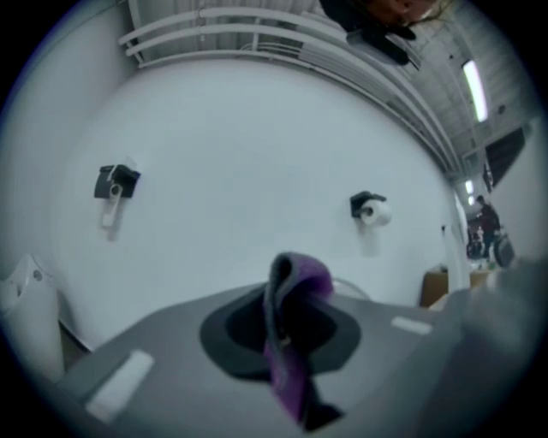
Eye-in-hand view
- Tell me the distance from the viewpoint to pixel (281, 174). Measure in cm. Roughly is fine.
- 50cm.
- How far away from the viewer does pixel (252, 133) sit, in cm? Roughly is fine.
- 51cm.
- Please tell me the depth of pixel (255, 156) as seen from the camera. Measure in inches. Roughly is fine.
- 19in.
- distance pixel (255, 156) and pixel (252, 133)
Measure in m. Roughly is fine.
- 0.13m.
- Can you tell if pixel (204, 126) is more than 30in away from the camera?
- No.
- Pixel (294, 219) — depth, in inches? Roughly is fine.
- 18in.
